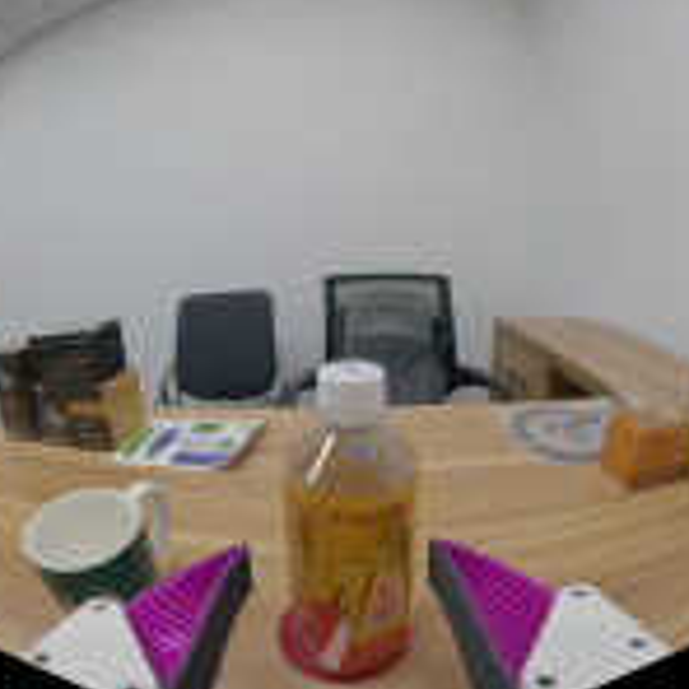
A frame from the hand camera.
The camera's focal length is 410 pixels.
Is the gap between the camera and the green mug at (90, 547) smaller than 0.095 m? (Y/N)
N
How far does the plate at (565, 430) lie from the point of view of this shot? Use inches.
Maybe 19.9 in.
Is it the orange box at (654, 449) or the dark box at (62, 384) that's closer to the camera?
The orange box is nearer the lens.
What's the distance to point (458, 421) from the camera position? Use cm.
Approximately 55.6 cm.
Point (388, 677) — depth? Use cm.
18.5 cm or so.
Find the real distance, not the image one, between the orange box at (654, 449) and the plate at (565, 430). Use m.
It's about 0.173 m.
